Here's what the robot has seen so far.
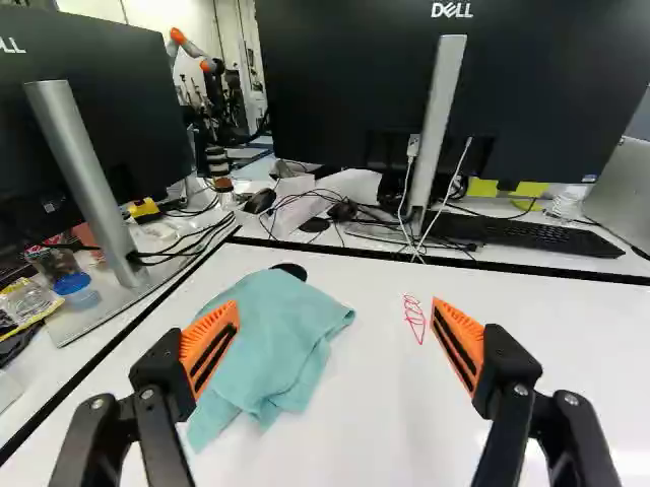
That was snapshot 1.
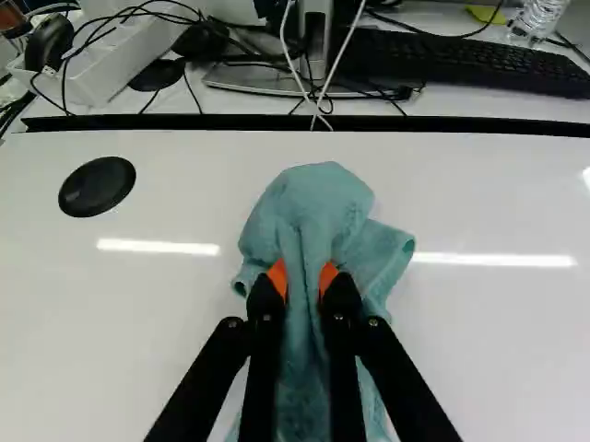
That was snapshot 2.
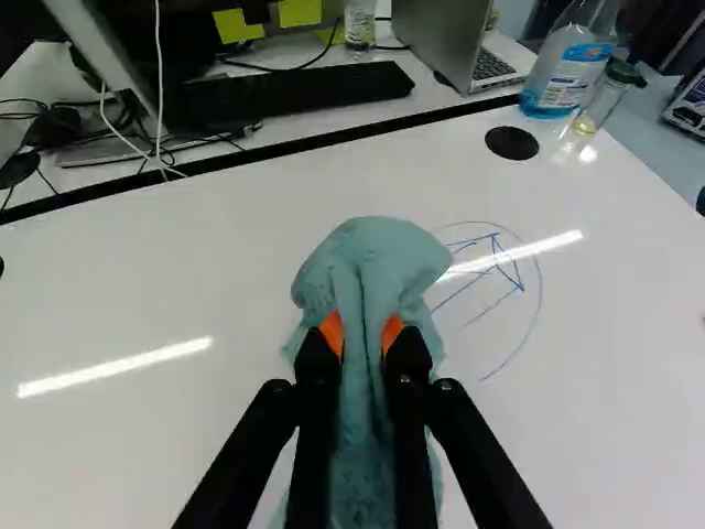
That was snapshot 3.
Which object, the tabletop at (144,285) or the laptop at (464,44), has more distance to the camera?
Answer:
The laptop, I'd say.
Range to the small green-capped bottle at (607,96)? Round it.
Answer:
Somewhere near 0.41 meters.
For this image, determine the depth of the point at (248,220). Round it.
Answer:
Roughly 0.37 meters from the viewpoint.
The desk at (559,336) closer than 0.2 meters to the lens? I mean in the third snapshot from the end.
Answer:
No
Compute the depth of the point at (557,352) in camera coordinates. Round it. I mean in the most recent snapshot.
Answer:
0.29 meters or so.
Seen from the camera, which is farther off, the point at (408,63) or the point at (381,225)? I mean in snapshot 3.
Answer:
It would be the point at (408,63).
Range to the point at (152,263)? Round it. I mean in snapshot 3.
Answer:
Looks like 0.34 meters.
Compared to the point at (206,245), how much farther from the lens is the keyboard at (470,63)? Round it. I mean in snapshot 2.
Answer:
0.09 meters behind.
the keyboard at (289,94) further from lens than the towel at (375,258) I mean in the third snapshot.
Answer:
Yes
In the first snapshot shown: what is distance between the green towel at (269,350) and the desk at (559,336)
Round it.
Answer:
Roughly 0.44 meters.
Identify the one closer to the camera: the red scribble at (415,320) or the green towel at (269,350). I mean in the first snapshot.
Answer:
Should be the green towel.
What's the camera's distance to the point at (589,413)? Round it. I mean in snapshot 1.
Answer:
Estimated at 0.09 meters.
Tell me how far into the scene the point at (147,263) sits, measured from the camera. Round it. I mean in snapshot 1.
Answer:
It's about 0.52 meters away.
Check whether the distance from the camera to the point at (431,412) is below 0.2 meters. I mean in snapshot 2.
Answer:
Yes
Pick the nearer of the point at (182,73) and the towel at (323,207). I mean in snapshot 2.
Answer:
The nearer one is the towel at (323,207).
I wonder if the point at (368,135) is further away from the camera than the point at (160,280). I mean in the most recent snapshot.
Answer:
Yes
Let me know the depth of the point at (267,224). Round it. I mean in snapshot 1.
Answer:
Close to 0.60 meters.
